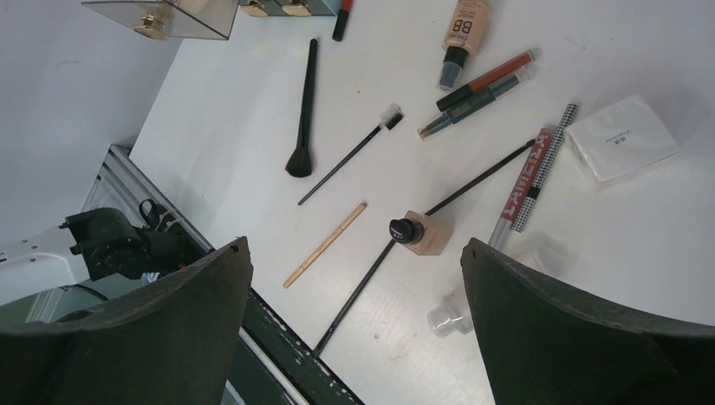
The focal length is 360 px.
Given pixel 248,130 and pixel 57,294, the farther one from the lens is pixel 57,294.
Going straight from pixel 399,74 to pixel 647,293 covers 12.7 in.
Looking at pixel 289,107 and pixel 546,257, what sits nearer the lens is pixel 546,257.
